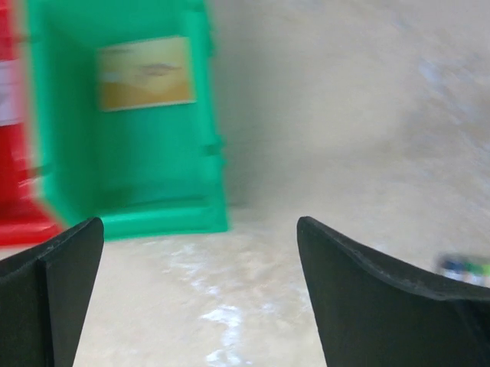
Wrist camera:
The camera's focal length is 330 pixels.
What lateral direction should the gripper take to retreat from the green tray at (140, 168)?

right

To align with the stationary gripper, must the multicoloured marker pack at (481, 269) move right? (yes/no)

no

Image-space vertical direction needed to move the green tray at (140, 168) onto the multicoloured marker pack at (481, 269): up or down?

down

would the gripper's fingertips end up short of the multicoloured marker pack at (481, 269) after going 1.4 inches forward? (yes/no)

no

